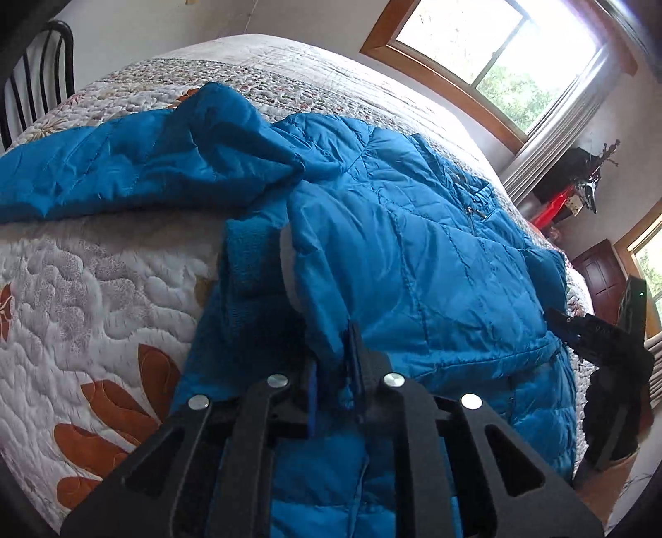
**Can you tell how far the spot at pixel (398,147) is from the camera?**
about 29.1cm

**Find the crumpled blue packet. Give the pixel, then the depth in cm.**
can't see any crumpled blue packet

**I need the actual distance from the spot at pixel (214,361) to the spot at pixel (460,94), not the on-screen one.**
about 205.8cm

